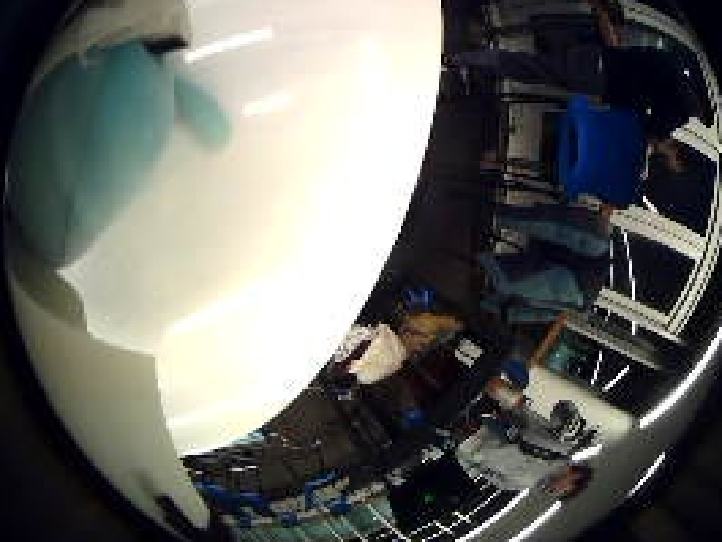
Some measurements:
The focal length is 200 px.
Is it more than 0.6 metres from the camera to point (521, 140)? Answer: yep
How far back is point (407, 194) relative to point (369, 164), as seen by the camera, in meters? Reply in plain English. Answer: Roughly 0.030 metres farther from the camera.
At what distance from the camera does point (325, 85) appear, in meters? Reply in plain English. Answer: Depth: 0.087 metres.
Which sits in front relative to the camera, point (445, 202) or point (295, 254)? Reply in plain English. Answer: Point (295, 254), it seems.
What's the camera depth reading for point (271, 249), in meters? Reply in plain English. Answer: Maybe 0.126 metres.
